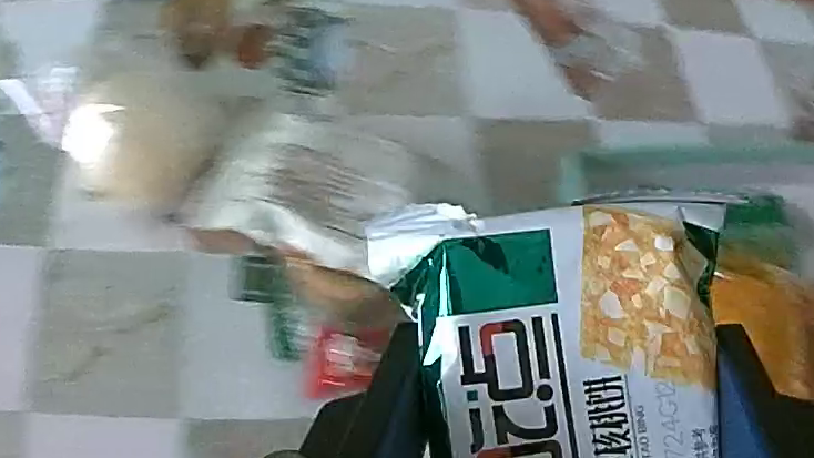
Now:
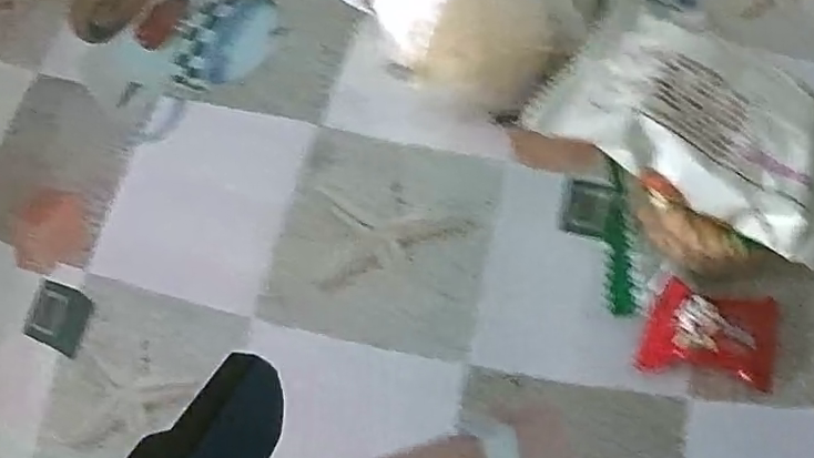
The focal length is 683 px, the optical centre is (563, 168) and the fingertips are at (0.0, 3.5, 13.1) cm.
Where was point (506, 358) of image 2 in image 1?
[209, 409]
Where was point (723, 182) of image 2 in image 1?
[335, 241]
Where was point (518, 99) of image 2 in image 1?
[180, 203]
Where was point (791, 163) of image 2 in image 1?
[391, 215]
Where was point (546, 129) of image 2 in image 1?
[202, 223]
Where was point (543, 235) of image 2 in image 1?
[223, 306]
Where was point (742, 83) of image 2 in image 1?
[347, 156]
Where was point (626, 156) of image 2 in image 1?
[261, 235]
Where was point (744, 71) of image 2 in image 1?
[349, 146]
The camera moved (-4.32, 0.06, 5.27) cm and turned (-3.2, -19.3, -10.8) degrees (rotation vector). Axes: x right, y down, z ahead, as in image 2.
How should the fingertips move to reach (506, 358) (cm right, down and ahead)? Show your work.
Same point in image 1: (209, 409)
Lens distortion: too large to triangulate
Depth ≈ 18.1 cm
Right of the camera ≈ -1.6 cm
Down from the camera ≈ 5.2 cm
Offset = (right, down, depth) − fingertips = (-1.6, 5.2, 18.1) − (0.0, 3.5, 13.1) = (-1.6, 1.7, 5.0) cm
Between the fingers? no
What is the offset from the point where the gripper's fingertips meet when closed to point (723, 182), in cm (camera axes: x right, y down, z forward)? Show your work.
Same point in image 1: (335, 241)
Lens distortion: too large to triangulate
Depth ≈ 17.1 cm
Right of the camera = (x − centre x) × depth ÷ focal length = (723 − 563) × 17.1 ÷ 683 = 4.0 cm
Down from the camera = (y − centre y) × depth ÷ focal length = (182 − 168) × 17.1 ÷ 683 = 0.4 cm
Offset = (right, down, depth) − fingertips = (4.0, 0.4, 17.1) − (0.0, 3.5, 13.1) = (4.0, -3.1, 4.0) cm
Between the fingers? no
